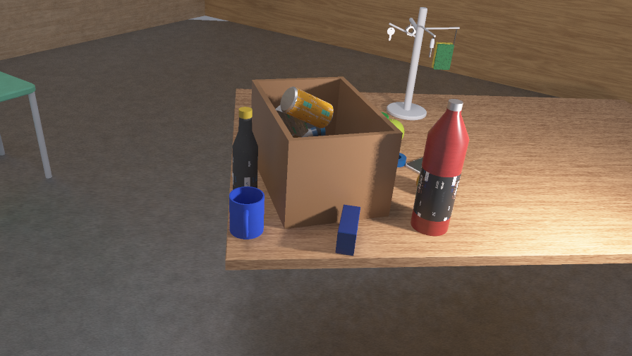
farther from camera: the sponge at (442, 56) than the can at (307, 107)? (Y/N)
Y.
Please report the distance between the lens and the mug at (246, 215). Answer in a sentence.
The z-distance from the camera to the mug at (246, 215) is 3.5 feet.
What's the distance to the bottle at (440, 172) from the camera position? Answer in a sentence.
The bottle at (440, 172) is at a depth of 3.6 feet.
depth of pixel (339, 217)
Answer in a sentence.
The depth of pixel (339, 217) is 3.9 feet.
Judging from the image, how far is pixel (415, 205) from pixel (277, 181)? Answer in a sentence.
The distance of pixel (415, 205) from pixel (277, 181) is about 1.1 feet.
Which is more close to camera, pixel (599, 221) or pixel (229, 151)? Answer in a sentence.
Comparing pixel (599, 221) and pixel (229, 151), the smaller distance from the camera belongs to pixel (599, 221).
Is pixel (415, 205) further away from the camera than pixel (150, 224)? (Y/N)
N.
